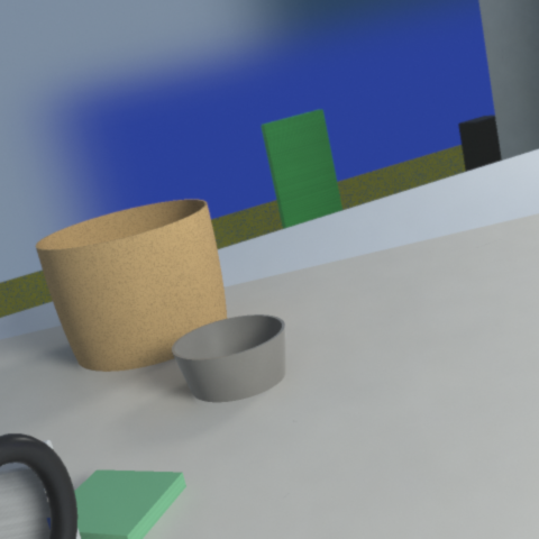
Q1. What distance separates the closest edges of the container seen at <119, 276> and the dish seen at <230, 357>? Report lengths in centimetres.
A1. 3.9

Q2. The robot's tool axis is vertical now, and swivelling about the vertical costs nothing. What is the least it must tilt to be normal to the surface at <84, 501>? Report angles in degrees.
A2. 0

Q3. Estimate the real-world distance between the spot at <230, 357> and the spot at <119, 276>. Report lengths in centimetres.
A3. 11.8

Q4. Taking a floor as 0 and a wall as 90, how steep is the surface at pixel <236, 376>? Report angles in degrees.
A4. 79

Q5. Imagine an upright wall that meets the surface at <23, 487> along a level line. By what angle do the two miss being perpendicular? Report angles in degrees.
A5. 90

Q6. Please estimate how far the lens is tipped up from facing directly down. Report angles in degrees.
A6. 75

